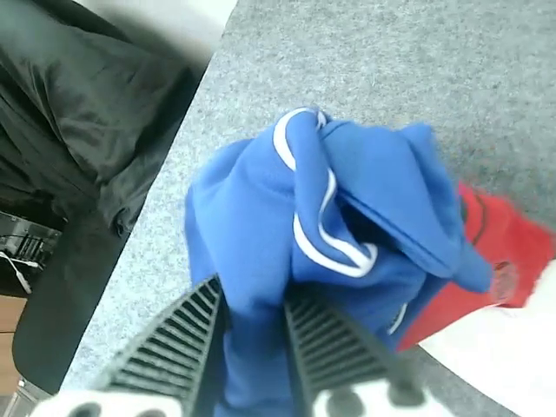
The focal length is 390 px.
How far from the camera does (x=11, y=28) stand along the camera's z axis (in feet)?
1.678

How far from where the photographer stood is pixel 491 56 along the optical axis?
363mm

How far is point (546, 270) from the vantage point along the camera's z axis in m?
0.291

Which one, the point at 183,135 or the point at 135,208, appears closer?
the point at 183,135

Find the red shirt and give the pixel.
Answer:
[507,252]

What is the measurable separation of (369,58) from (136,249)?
32.8 centimetres

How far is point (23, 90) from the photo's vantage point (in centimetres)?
55.2

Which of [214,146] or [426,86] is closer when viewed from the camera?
[426,86]

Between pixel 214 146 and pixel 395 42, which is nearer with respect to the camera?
pixel 395 42

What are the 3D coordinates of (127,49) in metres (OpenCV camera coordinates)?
(-0.209, -0.223, 0.552)

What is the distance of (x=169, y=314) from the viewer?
0.105 metres

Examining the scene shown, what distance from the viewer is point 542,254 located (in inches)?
10.87

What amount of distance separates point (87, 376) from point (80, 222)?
62.9cm

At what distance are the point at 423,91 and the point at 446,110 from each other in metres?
0.030

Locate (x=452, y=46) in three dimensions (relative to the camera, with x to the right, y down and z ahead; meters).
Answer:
(0.169, -0.157, 0.380)

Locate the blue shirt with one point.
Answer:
[347, 190]

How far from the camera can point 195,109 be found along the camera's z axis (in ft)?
1.579

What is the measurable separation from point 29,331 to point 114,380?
1062mm

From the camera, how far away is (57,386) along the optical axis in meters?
0.844
